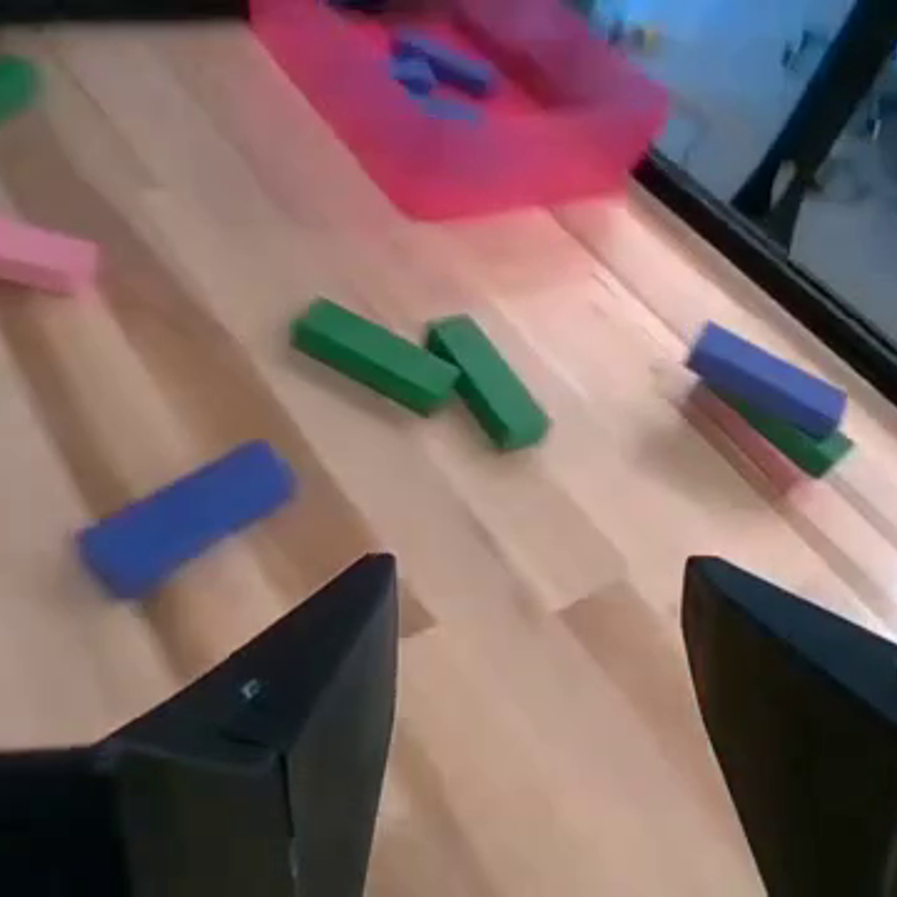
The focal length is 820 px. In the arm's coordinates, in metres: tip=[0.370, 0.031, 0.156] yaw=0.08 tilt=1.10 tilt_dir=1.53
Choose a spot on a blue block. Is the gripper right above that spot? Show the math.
Blue block: pixel (155, 534)
Where the gripper would land: (389, 894)
Offset right in the image ≈ -0.089 m
Offset up in the image ≈ 0.100 m
Image right, in the arm's axes = (cos(yaw), sin(yaw)) = (cos(0.08), sin(0.08)) = (0.997, 0.080)
Image up, in the arm's axes = (-sin(yaw), cos(yaw)) = (-0.080, 0.997)
Move = offset right · image right + offset up · image up = -0.089 · (0.997, 0.080) + 0.100 · (-0.080, 0.997) = (-0.097, 0.093) m
New position = tip + move = (0.370, 0.031) + (-0.097, 0.093) = (0.273, 0.124) m
Distance to move = √((-0.097)² + 0.093²) = 0.134 m
Lined up (within 0.02 m)? 0.134 ≥ 0.02, so no
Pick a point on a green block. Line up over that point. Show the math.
Green block: pixel (337, 335)
Where the gripper would land: (389, 894)
Offset right in the image ≈ -0.043 m
Offset up in the image ≈ 0.217 m
Image right, in the arm's axes = (cos(yaw), sin(yaw)) = (cos(0.08), sin(0.08)) = (0.997, 0.080)
Image up, in the arm's axes = (-sin(yaw), cos(yaw)) = (-0.080, 0.997)
Move = offset right · image right + offset up · image up = -0.043 · (0.997, 0.080) + 0.217 · (-0.080, 0.997) = (-0.060, 0.213) m
New position = tip + move = (0.370, 0.031) + (-0.060, 0.213) = (0.310, 0.244) m
Distance to move = √((-0.060)² + 0.213²) = 0.221 m
Lined up already (within 0.02 m)? 0.221 ≥ 0.02, so no
